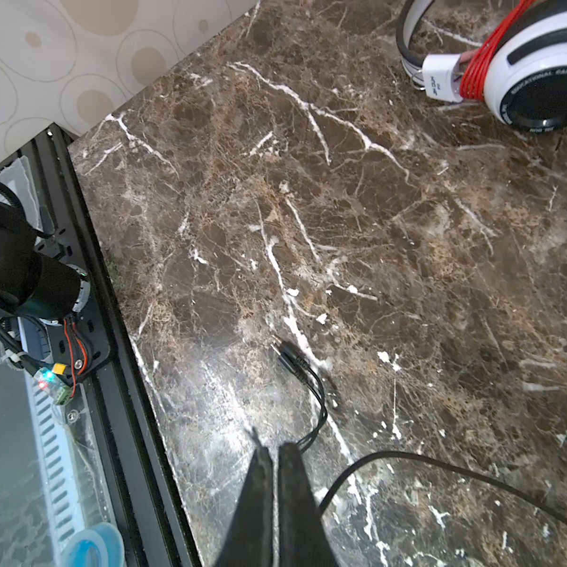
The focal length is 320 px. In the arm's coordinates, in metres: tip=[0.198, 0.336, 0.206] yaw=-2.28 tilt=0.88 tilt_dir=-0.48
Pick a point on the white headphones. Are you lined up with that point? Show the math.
White headphones: at (559, 57)
Going straight down, the gripper lands at: (334, 432)
Error right in the picture ≈ 0.190 m
Error up in the picture ≈ 0.239 m
Picture right, in the arm's axes = (cos(yaw), sin(yaw)) = (cos(-2.28), sin(-2.28)) = (-0.651, -0.759)
Picture up, in the arm's axes = (-sin(yaw), cos(yaw)) = (0.759, -0.651)
Move = error right * picture right + error up * picture up = 0.190 * (-0.651, -0.759) + 0.239 * (0.759, -0.651) = (0.058, -0.300) m
Goal = tip + move = (0.198, 0.336) + (0.058, -0.300) = (0.256, 0.036) m
Length of the move = sqrt(0.058^2 + (-0.300)^2) = 0.306 m
Lined up (within 0.02 m)? 0.306 >= 0.02, so no
